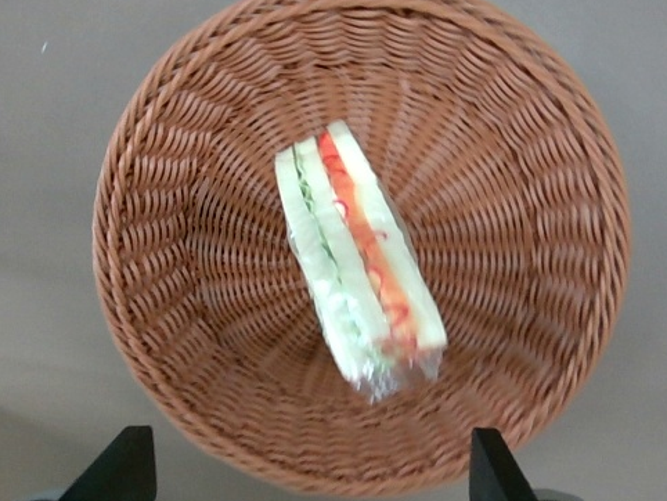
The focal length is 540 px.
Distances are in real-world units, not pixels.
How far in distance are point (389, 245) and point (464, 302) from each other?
115 millimetres

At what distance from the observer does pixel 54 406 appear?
0.390 meters

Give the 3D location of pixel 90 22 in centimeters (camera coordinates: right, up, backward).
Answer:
(-14.6, 13.7, -33.1)

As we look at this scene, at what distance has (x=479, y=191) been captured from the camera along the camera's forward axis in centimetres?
32.1

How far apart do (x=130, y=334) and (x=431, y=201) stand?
7.54 inches

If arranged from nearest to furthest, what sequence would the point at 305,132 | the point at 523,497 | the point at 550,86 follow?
1. the point at 523,497
2. the point at 550,86
3. the point at 305,132

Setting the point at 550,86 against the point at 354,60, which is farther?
the point at 354,60

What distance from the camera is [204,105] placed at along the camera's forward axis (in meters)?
0.306

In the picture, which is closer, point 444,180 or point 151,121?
point 151,121

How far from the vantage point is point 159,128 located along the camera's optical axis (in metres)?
0.298

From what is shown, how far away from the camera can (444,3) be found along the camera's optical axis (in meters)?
0.265

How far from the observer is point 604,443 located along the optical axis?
361 millimetres

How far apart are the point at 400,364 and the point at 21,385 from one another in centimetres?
30.3

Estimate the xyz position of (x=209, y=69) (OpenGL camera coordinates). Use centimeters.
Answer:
(-6.6, 9.6, -29.1)

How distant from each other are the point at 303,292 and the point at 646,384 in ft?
0.784

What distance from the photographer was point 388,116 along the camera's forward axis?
0.316 m

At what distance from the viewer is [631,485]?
1.201 ft

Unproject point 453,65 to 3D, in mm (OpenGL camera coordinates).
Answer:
(65, 101, -292)

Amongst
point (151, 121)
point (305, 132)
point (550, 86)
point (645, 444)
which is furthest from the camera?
point (645, 444)

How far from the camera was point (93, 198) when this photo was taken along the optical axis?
354 mm

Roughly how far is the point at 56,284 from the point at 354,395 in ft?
0.705

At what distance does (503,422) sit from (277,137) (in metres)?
0.216

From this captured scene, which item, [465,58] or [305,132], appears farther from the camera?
[305,132]
